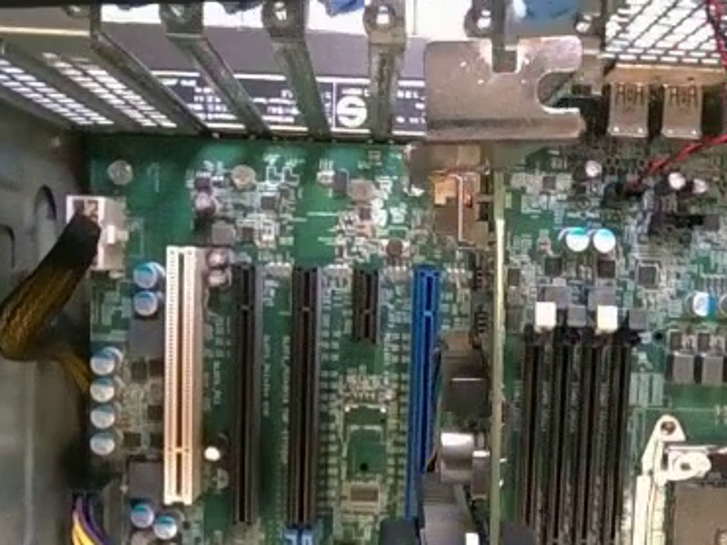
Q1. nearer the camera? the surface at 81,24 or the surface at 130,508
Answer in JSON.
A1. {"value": "surface at 81,24"}

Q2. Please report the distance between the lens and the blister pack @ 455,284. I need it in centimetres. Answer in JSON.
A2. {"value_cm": null}

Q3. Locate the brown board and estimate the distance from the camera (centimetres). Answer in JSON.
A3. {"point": null, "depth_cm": null}

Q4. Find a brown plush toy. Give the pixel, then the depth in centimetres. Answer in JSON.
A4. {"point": null, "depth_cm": null}

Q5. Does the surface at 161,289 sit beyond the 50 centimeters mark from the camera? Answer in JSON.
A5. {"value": false}

